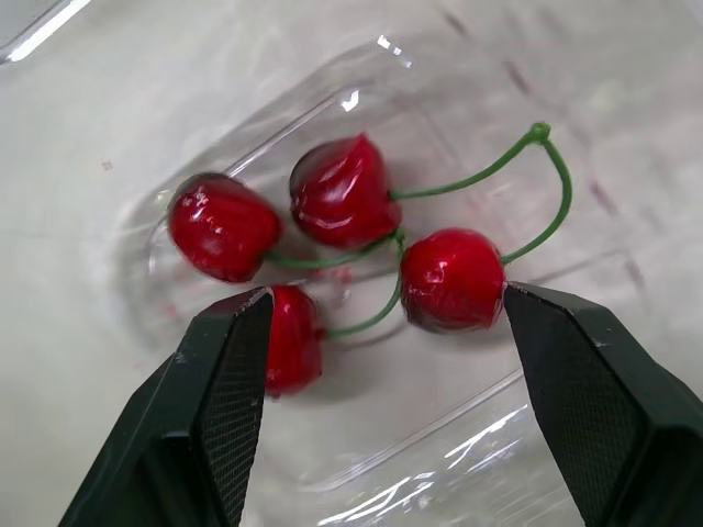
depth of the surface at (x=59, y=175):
145 millimetres
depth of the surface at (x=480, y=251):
109 millimetres
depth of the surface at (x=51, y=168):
145 millimetres
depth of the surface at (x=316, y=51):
136 millimetres
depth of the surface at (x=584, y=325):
71 millimetres
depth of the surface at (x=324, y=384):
138 millimetres
